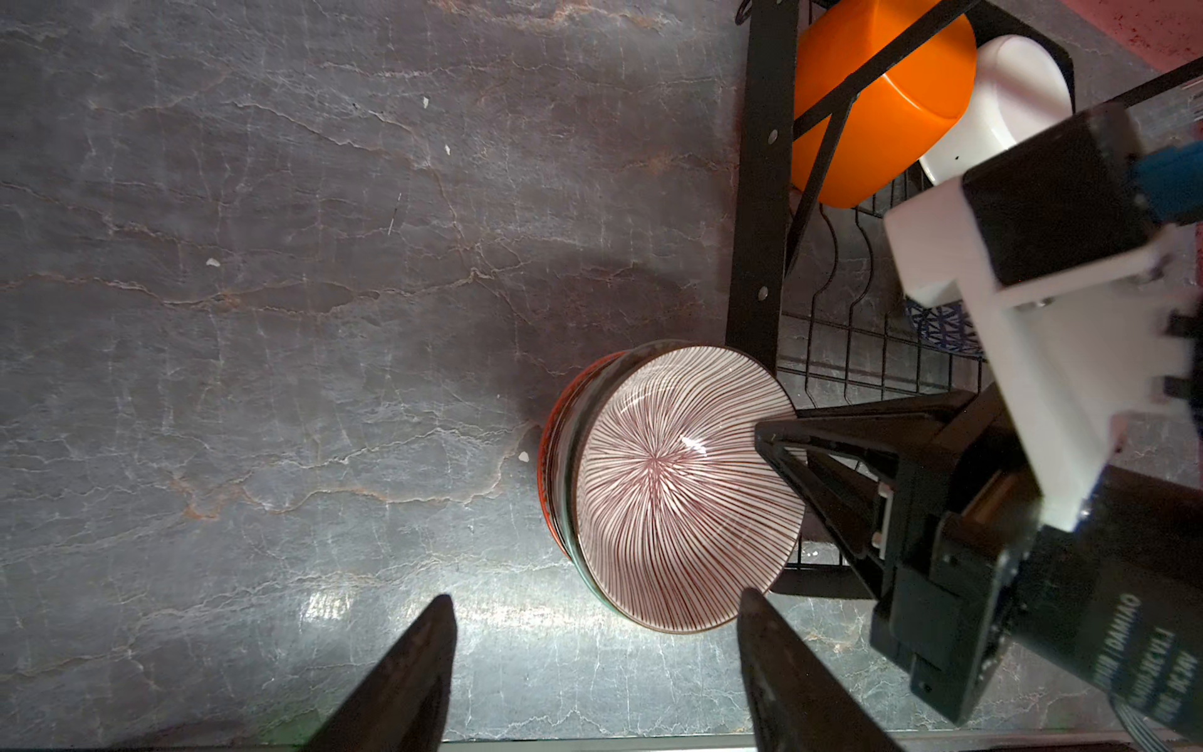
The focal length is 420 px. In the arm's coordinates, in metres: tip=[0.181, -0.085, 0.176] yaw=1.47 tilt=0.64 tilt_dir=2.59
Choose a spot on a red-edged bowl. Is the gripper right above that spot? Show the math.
Red-edged bowl: pixel (544, 455)
Spot straight below the gripper: (511, 493)
Gap right in the picture: about 0.010 m
Gap up in the picture: about 0.024 m
Picture right, in the arm's axes = (cos(yaw), sin(yaw)) = (cos(1.47), sin(1.47)) = (0.101, 0.995)
Picture up, in the arm's axes = (-sin(yaw), cos(yaw)) = (-0.995, 0.101)
Move = gap right * picture right + gap up * picture up = 0.010 * (0.101, 0.995) + 0.024 * (-0.995, 0.101) = (-0.023, 0.012) m
Goal = tip + move = (0.181, -0.085) + (-0.023, 0.012) = (0.158, -0.073) m
Distance to move = sqrt((-0.023)^2 + 0.012^2) = 0.026 m
Lined up (within 0.02 m)? 0.026 >= 0.02, so no
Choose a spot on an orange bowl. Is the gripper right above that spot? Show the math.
Orange bowl: pixel (880, 111)
Spot straight below the gripper: (511, 493)
Gap right in the picture: about 0.191 m
Gap up in the picture: about 0.201 m
Picture right, in the arm's axes = (cos(yaw), sin(yaw)) = (cos(1.47), sin(1.47)) = (0.101, 0.995)
Picture up, in the arm's axes = (-sin(yaw), cos(yaw)) = (-0.995, 0.101)
Move = gap right * picture right + gap up * picture up = 0.191 * (0.101, 0.995) + 0.201 * (-0.995, 0.101) = (-0.181, 0.210) m
Goal = tip + move = (0.181, -0.085) + (-0.181, 0.210) = (0.000, 0.125) m
Distance to move = sqrt((-0.181)^2 + 0.210^2) = 0.277 m
Lined up (within 0.02 m)? 0.277 >= 0.02, so no
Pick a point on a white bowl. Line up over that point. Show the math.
White bowl: pixel (1017, 98)
Spot straight below the gripper: (511, 493)
Gap right in the picture: about 0.351 m
Gap up in the picture: about 0.258 m
Picture right, in the arm's axes = (cos(yaw), sin(yaw)) = (cos(1.47), sin(1.47)) = (0.101, 0.995)
Picture up, in the arm's axes = (-sin(yaw), cos(yaw)) = (-0.995, 0.101)
Move = gap right * picture right + gap up * picture up = 0.351 * (0.101, 0.995) + 0.258 * (-0.995, 0.101) = (-0.221, 0.375) m
Goal = tip + move = (0.181, -0.085) + (-0.221, 0.375) = (-0.040, 0.290) m
Distance to move = sqrt((-0.221)^2 + 0.375^2) = 0.435 m
Already lined up (within 0.02 m)? 0.435 >= 0.02, so no
